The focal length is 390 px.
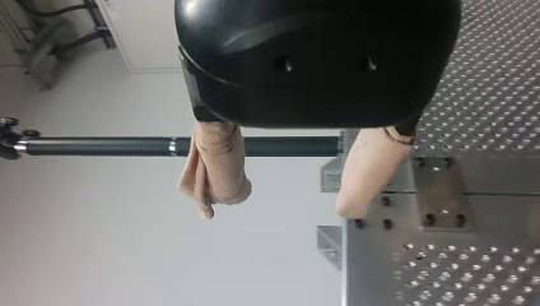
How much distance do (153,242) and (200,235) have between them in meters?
0.16

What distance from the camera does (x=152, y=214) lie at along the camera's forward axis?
136.4cm

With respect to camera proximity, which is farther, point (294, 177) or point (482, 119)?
point (294, 177)

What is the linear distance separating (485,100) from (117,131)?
1414mm

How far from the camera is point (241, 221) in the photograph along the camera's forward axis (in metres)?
1.31

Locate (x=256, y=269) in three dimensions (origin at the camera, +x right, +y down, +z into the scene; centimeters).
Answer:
(-5.5, 32.2, 119.2)

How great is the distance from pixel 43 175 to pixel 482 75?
1.57m

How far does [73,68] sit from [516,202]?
6.777 ft

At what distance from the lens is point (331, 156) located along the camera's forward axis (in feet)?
1.80

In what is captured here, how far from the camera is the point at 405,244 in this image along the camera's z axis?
403 millimetres

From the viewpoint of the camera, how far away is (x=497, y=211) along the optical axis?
415mm

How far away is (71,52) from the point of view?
2.06 m

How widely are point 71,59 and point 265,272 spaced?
1.58m

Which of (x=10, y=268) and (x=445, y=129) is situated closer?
(x=445, y=129)

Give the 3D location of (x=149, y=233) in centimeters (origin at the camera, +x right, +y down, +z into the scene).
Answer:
(-42.2, 23.3, 131.2)

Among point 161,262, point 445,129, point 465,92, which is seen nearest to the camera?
point 445,129

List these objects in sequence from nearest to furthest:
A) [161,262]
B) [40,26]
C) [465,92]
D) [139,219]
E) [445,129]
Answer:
[445,129] → [465,92] → [161,262] → [139,219] → [40,26]

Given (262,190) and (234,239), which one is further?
(262,190)

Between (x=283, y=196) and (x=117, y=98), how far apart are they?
3.035 feet

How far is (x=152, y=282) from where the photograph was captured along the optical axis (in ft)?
3.92

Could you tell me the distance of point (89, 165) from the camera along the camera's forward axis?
1.55 m

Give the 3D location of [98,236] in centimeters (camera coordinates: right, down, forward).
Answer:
(-60.0, 24.4, 132.6)

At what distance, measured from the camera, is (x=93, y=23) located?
192.2 centimetres
